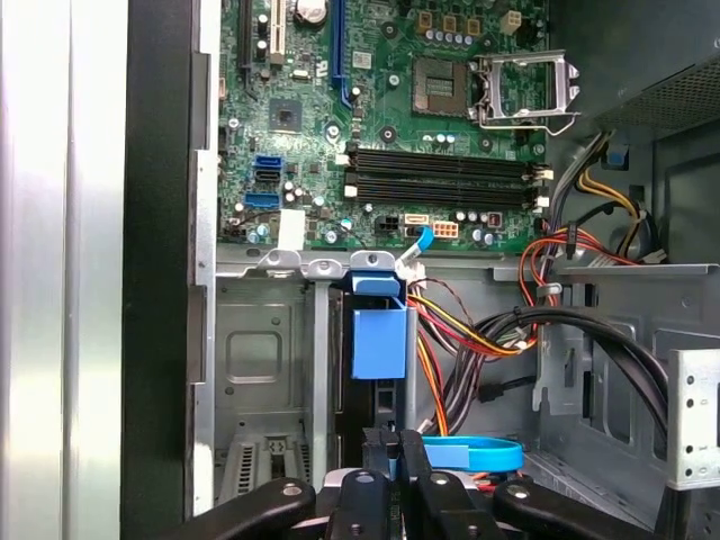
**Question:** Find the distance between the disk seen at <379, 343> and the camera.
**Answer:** 7 inches.

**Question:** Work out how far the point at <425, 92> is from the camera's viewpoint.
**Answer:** 13 inches.

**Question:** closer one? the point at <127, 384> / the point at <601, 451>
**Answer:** The point at <127, 384>.

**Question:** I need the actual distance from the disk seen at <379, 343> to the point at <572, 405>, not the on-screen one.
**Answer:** 8 inches.

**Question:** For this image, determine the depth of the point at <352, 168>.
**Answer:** 12 inches.

